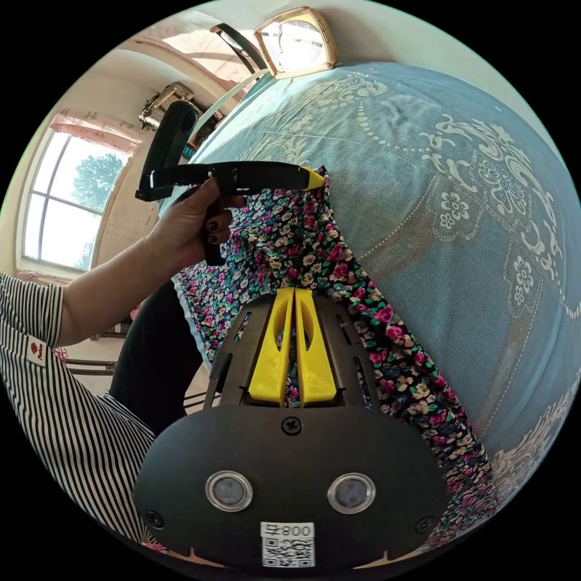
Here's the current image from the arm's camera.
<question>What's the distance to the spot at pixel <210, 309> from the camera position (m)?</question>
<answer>Its depth is about 0.263 m.</answer>
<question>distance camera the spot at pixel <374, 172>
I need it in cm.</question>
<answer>Roughly 16.5 cm from the viewpoint.</answer>
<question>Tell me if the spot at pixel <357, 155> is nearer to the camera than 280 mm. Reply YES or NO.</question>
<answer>YES</answer>
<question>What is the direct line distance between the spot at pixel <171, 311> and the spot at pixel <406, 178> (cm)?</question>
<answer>Around 47.2 cm.</answer>
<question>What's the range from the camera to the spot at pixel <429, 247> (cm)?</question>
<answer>I'd say 13.0 cm.</answer>
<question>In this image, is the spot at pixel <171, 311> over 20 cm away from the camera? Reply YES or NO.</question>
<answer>YES</answer>
